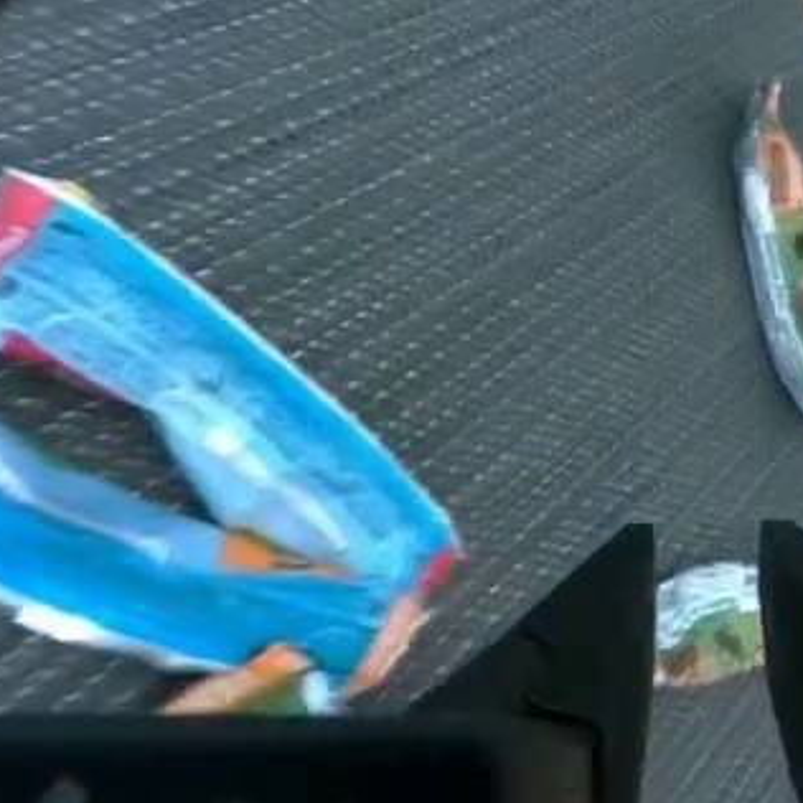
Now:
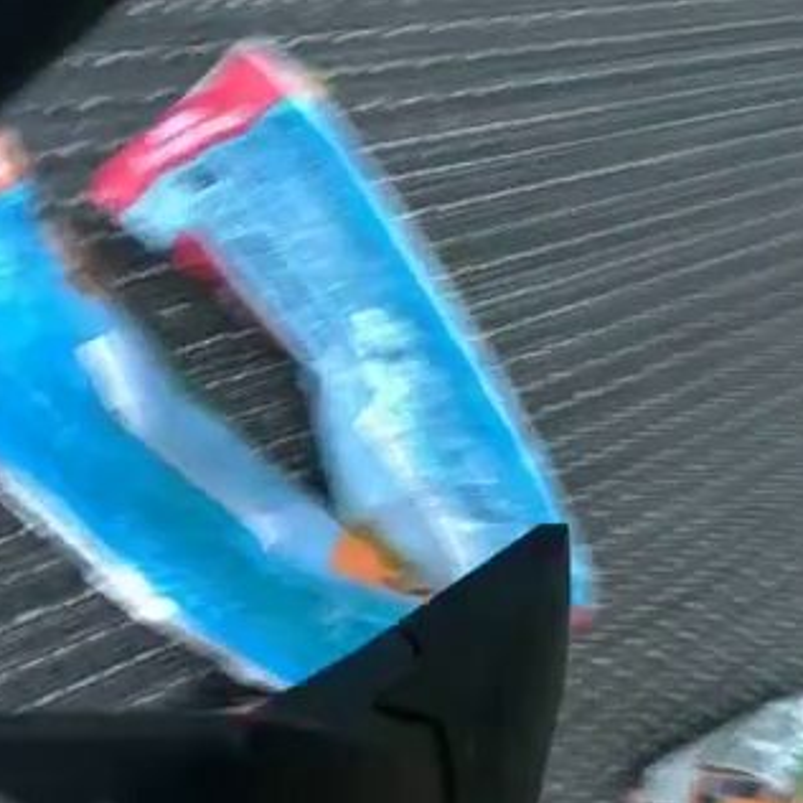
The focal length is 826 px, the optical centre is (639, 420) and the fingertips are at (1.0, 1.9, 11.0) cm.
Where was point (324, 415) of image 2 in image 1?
[173, 444]
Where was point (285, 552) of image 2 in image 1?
[178, 562]
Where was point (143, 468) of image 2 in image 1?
[32, 523]
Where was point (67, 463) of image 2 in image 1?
out of view
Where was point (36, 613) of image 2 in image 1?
out of view
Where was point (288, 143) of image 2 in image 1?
[74, 239]
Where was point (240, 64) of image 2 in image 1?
[12, 187]
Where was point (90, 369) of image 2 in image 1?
out of view
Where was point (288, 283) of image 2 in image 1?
[109, 348]
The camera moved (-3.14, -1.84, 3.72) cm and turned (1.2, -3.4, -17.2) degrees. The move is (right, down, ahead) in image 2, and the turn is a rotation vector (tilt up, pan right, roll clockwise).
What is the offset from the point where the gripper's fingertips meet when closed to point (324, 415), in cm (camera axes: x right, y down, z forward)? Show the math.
Same point in image 1: (173, 444)
Lens distortion: small
With the camera's turn undone = (173, 444) rotated by (-1.2, 3.4, 17.2) degrees = (246, 333)
Shift in y = 333 - 415 = -82 px
Pixels from centre = 333 - 420 = -87 px
Depth = (focal length * move down - pixels from centre * move ahead) / shift = (826 * (-1.84) - (-87) * 3.72) / (-82) = (-1519.84 - (-323.64)) / (-82) = -1196.2 / (-82) = 14.6 cm
Right of the camera = (x - centre x) * depth / focal length = (324 - 639) * 14.6 / 826 = -5.6 cm
Down from the camera = (y - centre y) * depth / focal length = (415 - 420) * 14.6 / 826 = -0.1 cm
From the fingertips = (right, down, depth) - fingertips = (-5.6, -0.1, 14.6) - (1.0, 1.9, 11.0) = (-6.6, -2.0, 3.6) cm
Would the fingertips close on that exact spot? no
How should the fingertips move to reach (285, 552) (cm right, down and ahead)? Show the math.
Same point in image 1: (178, 562)
Lens distortion: small
With the camera's turn undone = (178, 562) rotated by (-1.2, 3.4, 17.2) degrees = (216, 443)
Shift in y = 443 - 552 = -109 px
Pixels from centre = 443 - 420 = 23 px
Depth = (focal length * move down - pixels from centre * move ahead) / shift = (826 * (-1.84) - 23 * 3.72) / (-109) = (-1519.84 - 85.56) / (-109) = -1605.4 / (-109) = 14.7 cm
Right of the camera = (x - centre x) * depth / focal length = (285 - 639) * 14.7 / 826 = -6.3 cm
Down from the camera = (y - centre y) * depth / focal length = (552 - 420) * 14.7 / 826 = 2.3 cm
From the fingertips = (right, down, depth) - fingertips = (-6.3, 2.3, 14.7) - (1.0, 1.9, 11.0) = (-7.3, 0.4, 3.7) cm
Would the fingertips close on that exact spot? no
